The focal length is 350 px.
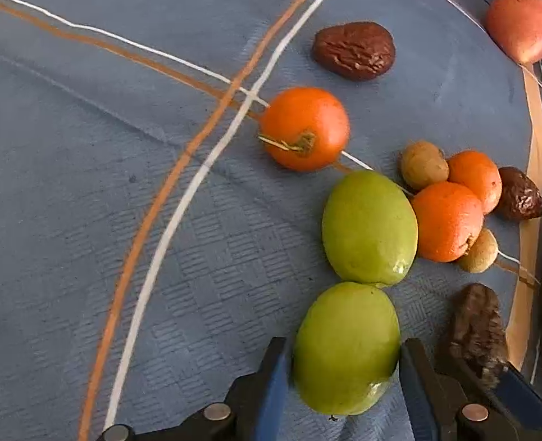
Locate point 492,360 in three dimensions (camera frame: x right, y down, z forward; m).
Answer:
(0.096, 0.062, 0.120)

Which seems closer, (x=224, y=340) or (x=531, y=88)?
(x=224, y=340)

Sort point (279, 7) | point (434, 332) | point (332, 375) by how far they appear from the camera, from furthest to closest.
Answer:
1. point (279, 7)
2. point (434, 332)
3. point (332, 375)

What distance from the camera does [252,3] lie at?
0.567ft

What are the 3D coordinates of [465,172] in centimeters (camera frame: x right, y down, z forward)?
(9.6, -2.6, 15.2)

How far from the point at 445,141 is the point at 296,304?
134 mm

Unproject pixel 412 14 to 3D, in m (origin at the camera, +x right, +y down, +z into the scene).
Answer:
(0.096, -0.158, 0.211)

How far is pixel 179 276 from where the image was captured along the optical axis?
0.13 meters

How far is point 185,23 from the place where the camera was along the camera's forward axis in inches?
6.21

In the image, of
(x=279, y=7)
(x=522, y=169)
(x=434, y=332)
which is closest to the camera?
(x=434, y=332)

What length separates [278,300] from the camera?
13.6cm

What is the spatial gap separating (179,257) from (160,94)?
7.4 centimetres

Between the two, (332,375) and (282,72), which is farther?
(282,72)

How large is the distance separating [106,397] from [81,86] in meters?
0.13

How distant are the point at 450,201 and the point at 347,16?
139mm

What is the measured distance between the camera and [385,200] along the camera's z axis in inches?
5.04

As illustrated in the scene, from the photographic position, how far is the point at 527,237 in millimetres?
190

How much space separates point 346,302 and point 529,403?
104mm

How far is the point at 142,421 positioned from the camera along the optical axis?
4.28 inches

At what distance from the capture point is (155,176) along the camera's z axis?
0.14 meters

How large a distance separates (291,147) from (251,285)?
5.6 cm

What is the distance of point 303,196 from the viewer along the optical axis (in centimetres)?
15.1

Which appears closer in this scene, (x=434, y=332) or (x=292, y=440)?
(x=292, y=440)
